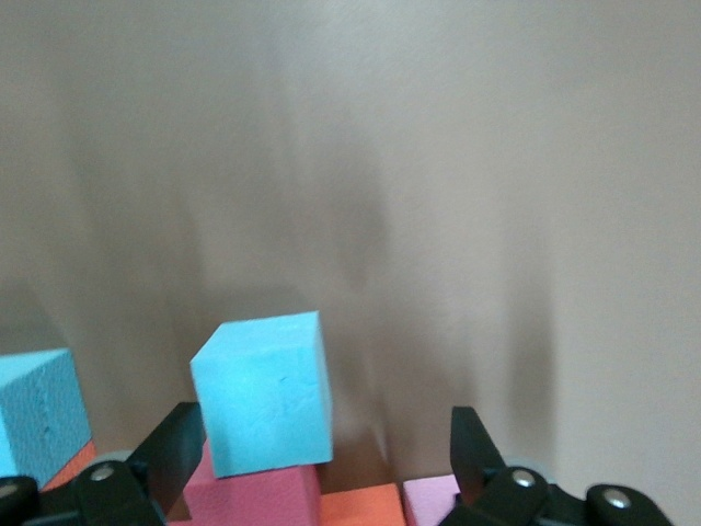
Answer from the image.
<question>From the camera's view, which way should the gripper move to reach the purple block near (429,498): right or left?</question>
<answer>right</answer>
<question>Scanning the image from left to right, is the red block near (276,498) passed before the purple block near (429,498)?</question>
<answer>yes</answer>
